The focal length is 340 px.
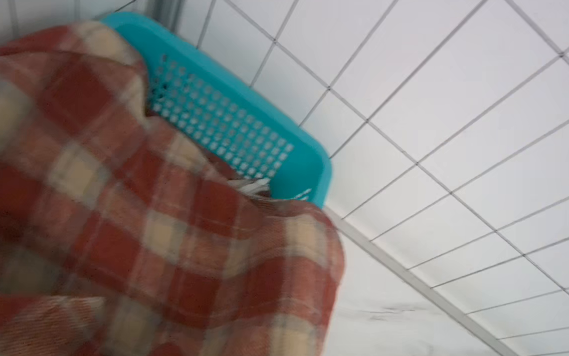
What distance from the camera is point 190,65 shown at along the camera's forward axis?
35.4 centimetres

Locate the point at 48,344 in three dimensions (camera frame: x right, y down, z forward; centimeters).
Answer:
(-13.4, 8.8, 18.1)

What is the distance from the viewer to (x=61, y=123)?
9.98 inches

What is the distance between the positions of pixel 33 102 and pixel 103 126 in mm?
56

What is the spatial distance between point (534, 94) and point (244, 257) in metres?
0.30

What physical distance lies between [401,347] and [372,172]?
21.5 centimetres

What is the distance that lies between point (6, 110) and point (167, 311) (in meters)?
0.18

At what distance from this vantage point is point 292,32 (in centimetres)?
37.7

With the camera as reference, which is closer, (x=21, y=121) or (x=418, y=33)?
(x=21, y=121)

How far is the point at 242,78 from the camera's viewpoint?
1.432ft

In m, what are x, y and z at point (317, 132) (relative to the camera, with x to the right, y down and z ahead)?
(0.044, -0.054, 0.449)

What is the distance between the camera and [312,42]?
37.6cm

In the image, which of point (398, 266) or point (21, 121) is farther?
point (398, 266)

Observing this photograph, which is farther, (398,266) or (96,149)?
(398,266)

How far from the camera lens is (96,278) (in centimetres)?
25.5

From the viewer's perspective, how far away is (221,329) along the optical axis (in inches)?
10.31

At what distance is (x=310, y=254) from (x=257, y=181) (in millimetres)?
150

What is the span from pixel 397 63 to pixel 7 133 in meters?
0.34

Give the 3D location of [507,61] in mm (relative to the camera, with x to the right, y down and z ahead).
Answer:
(202, -97, 319)

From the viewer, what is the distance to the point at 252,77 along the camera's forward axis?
432 millimetres

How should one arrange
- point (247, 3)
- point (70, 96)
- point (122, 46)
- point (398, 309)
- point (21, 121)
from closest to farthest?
point (21, 121), point (70, 96), point (122, 46), point (247, 3), point (398, 309)

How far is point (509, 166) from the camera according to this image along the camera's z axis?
1.252 feet

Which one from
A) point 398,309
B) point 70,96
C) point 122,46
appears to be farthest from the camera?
point 398,309
